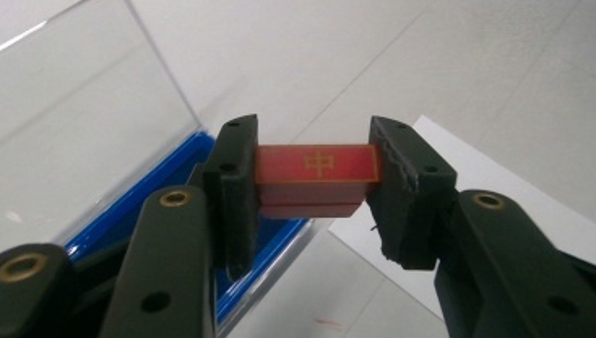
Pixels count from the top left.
- Estimate depth: the blue box near (272, 242). Measure in cm. Answer in JSON.
- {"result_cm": 17.7}
- Estimate depth: the surface at (354, 316). Measure in cm. Answer in JSON.
- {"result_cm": 17.6}
- Estimate depth: the surface at (406, 283). Measure in cm. Answer in JSON.
- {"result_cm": 18.6}
- Estimate depth: the surface at (291, 18). Measure in cm. Answer in JSON.
- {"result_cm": 27.8}
- Estimate depth: the surface at (345, 320). Measure in cm. Answer in JSON.
- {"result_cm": 17.5}
- Estimate depth: the surface at (536, 140). Measure in cm. Answer in JSON.
- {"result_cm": 23.6}
- How far from the surface at (291, 18) is the blue box near (272, 242) (cm)? Answer in JSON.
- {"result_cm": 18.5}
- What's the front-to-back distance from the surface at (138, 171) to the surface at (346, 49), relative to the camera (cm)? Answer in JSON.
- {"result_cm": 5.6}
